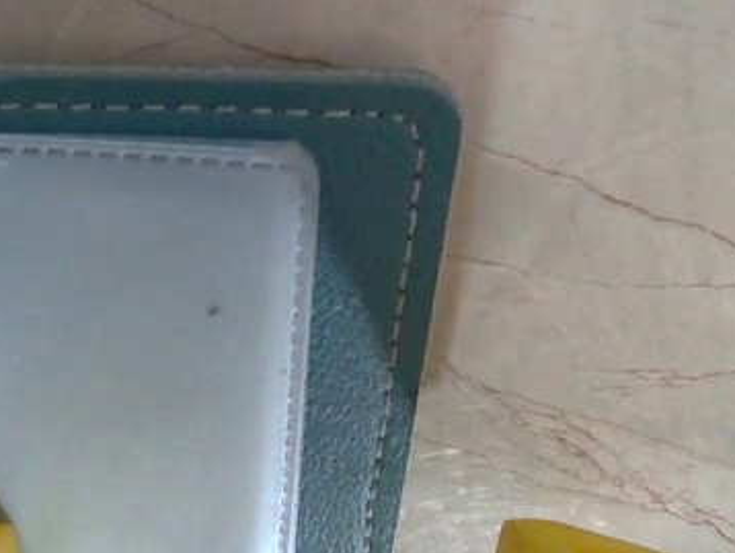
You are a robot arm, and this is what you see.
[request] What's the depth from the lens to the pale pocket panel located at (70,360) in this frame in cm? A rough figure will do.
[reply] 8 centimeters
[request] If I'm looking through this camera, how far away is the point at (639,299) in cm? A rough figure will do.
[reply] 9 centimeters
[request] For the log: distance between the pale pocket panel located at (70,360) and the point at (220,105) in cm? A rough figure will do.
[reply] 3 centimeters
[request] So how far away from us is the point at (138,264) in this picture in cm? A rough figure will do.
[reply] 8 centimeters
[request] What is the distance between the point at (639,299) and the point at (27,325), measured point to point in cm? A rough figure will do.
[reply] 6 centimeters
